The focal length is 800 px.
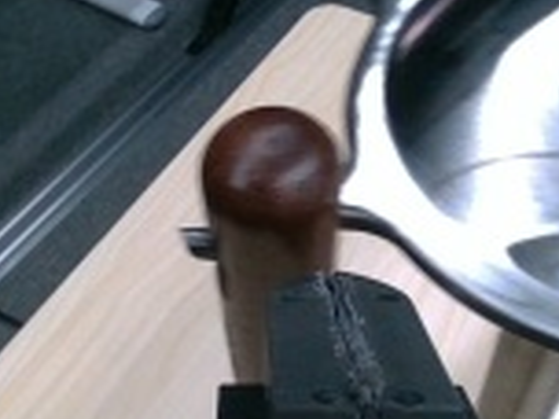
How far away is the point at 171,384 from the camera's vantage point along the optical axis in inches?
20.72

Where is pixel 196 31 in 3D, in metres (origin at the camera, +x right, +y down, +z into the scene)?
(-0.181, -0.384, 1.781)

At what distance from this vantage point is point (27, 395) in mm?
531

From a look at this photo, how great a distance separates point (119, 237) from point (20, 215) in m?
0.975

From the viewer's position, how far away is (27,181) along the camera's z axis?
1559mm

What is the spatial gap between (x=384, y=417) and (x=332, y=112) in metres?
0.596

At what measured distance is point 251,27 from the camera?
177.1cm

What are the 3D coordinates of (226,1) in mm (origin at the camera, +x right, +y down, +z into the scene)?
(-112, -427, 1707)

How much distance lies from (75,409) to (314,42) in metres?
0.382

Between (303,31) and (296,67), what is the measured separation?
1.88 inches

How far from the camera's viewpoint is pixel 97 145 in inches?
63.03

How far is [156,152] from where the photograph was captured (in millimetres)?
1576

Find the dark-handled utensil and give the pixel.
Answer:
(273, 218)

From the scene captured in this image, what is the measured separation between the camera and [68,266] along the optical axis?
142.7 cm

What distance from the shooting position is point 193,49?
172.4cm
